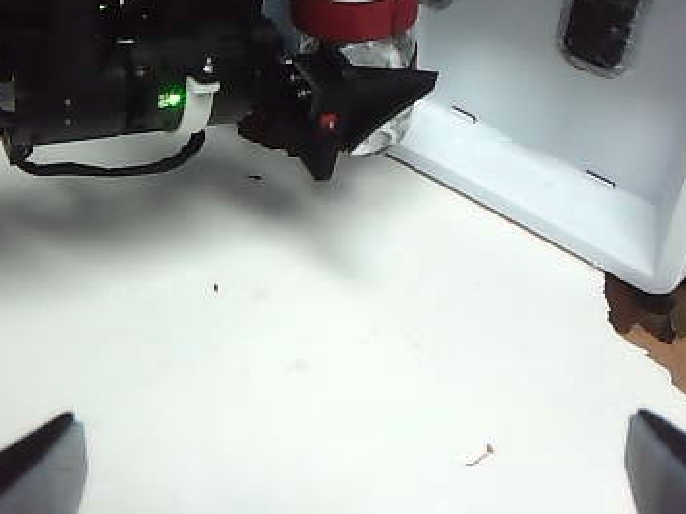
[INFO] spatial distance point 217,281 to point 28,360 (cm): 11.4
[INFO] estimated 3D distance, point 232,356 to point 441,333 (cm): 11.7
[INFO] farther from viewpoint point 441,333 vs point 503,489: point 441,333
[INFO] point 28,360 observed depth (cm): 49.0
